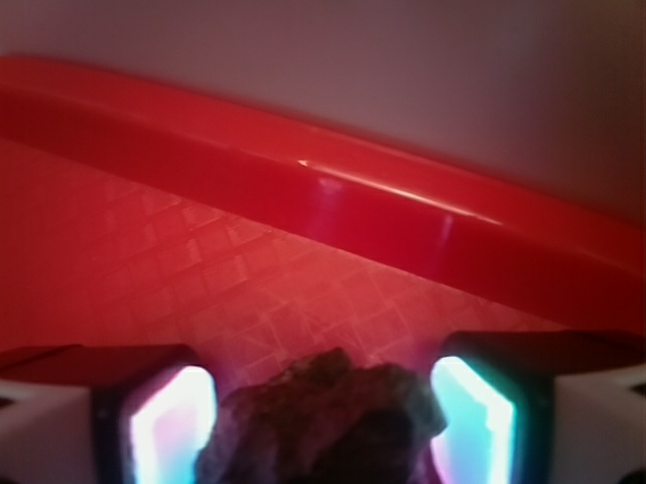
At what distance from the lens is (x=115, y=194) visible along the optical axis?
0.10m

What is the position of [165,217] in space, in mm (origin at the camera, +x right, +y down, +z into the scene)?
(-47, -8, 98)

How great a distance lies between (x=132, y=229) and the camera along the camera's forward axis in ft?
0.32

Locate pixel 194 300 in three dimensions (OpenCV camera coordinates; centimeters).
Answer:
(-3.5, 1.6, 9.0)

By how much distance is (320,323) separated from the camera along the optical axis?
0.09 meters

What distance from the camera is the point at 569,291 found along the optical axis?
8.4 cm

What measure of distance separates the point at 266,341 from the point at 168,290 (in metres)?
0.03

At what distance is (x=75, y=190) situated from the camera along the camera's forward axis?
0.10 meters

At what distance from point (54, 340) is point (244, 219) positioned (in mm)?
63

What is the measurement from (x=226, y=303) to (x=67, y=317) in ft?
0.15

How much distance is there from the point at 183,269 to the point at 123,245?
21 millimetres

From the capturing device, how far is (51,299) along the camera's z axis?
89 mm

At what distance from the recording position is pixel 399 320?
0.09m

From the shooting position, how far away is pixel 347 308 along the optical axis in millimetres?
91

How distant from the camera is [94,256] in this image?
9.3 cm

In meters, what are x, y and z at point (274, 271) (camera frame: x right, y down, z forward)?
(-0.014, 0.008, 0.093)

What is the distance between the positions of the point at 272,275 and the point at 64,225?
6.8cm
